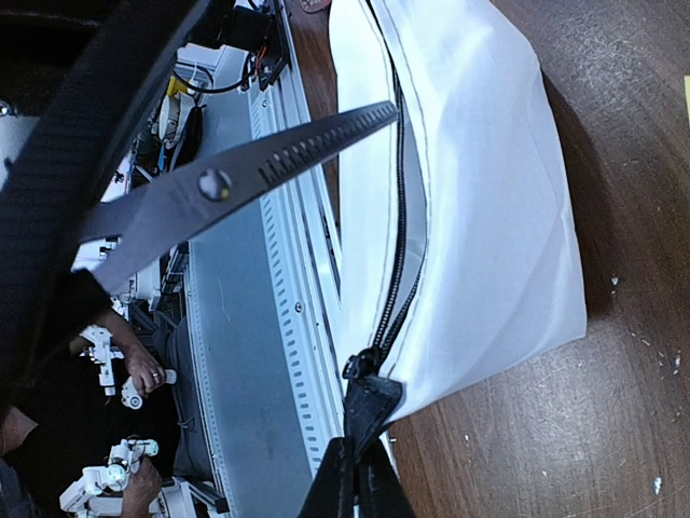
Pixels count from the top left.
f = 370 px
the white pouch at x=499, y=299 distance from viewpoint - 9.4cm.
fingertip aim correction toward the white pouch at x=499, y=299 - 3.9cm right, 3.8cm up.
